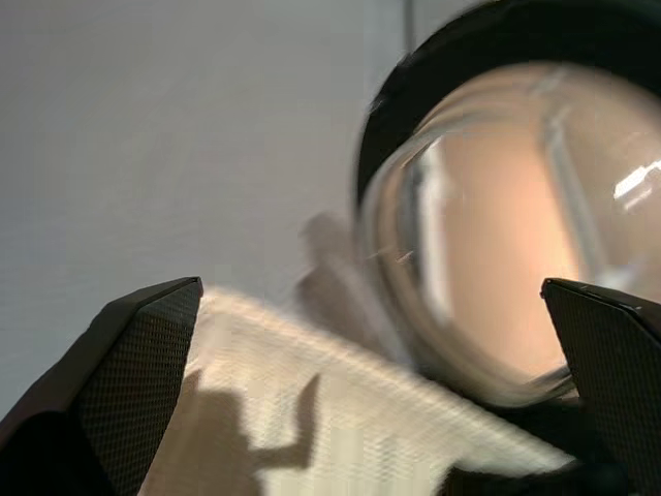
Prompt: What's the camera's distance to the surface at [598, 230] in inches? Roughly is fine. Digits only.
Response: 11

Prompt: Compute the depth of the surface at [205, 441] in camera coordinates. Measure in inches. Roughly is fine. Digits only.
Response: 11

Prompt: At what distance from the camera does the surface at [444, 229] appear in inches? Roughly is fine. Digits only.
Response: 14

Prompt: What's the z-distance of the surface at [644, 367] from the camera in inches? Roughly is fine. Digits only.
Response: 3

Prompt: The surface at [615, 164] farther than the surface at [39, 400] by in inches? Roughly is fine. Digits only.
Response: 8

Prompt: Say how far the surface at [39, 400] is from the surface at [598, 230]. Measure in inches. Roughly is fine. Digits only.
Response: 12

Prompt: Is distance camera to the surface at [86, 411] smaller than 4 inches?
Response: yes

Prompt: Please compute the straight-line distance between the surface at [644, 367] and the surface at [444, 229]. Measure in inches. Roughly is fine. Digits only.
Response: 11

